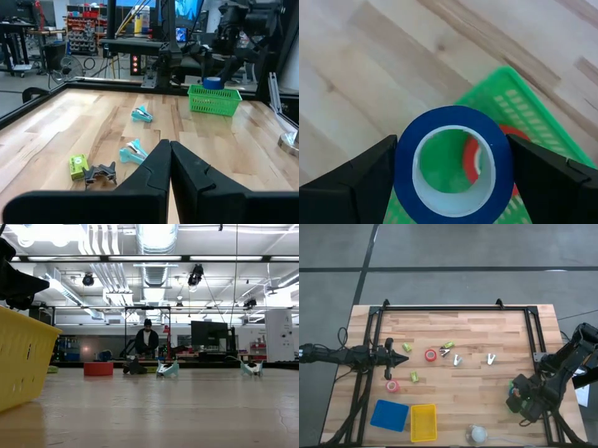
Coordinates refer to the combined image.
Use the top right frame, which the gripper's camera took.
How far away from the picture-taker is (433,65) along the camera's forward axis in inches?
7.96

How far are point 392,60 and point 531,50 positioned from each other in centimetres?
13.7

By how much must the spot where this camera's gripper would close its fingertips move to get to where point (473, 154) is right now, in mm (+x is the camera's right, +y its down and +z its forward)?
(18, 19, 71)

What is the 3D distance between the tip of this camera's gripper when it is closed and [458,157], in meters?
0.092

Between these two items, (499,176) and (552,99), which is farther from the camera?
(552,99)

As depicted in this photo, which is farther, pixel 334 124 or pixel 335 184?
pixel 334 124

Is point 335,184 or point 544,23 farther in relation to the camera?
point 544,23

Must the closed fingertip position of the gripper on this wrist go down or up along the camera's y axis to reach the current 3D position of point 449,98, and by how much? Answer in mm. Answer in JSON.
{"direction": "up", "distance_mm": 32}

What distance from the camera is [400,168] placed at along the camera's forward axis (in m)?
0.095

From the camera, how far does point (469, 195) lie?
11.1 centimetres

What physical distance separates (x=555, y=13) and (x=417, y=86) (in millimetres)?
152

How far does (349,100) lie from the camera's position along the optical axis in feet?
0.664

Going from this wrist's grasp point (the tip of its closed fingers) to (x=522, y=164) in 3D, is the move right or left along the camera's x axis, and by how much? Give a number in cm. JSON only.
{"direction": "right", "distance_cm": 2.8}

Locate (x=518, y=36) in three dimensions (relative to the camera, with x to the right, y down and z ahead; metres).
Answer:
(0.068, -0.074, 0.202)

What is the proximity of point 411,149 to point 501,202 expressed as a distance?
49 millimetres

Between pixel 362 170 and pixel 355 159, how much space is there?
1.1 centimetres

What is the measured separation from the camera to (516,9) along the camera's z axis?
0.661 ft

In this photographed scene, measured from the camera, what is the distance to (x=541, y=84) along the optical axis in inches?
7.96

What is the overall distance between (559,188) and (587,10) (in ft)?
0.675

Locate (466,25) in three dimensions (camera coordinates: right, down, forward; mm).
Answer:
(18, -85, 202)

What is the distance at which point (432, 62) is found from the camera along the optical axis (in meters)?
0.202

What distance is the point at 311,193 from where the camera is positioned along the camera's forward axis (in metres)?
0.041

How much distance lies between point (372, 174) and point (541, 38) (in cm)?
20.0

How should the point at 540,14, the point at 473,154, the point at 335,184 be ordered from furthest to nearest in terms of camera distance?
1. the point at 540,14
2. the point at 473,154
3. the point at 335,184

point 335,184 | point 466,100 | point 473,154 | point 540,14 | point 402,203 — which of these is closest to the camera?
point 335,184

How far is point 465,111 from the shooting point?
99 mm

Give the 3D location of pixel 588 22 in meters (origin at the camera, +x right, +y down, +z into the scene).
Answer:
(0.134, -0.086, 0.202)
